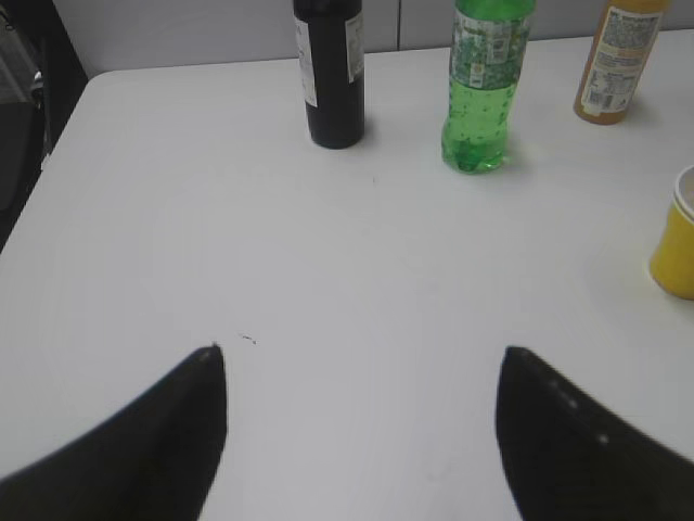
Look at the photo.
Compared with the fingertips, the paper cup at pixel (678,248) sits off to the side by 8.5 inches to the right.
The lateral offset of the sprite at pixel (477,88) from the gripper fingertips is 3.8 inches to the right.
The approach depth from the fingertips to the paper cup at pixel (678,248) is about 9.4 inches.
The camera depth at the sprite at pixel (477,88) is 16.8 inches.
